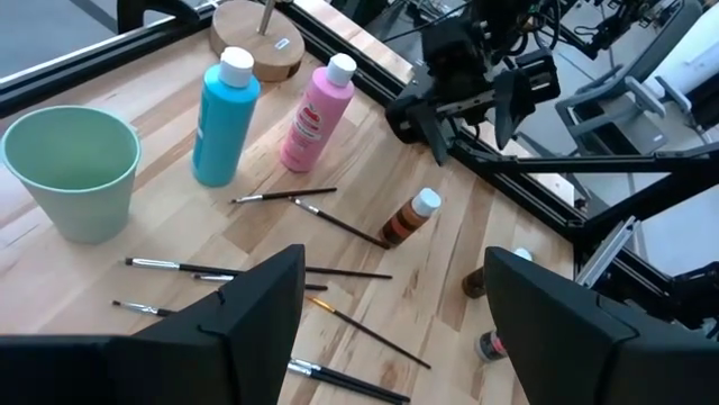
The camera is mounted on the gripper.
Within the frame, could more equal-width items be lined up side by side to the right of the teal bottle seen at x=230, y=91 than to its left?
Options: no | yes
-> yes
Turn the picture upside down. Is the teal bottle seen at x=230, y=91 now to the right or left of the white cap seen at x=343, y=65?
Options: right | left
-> right
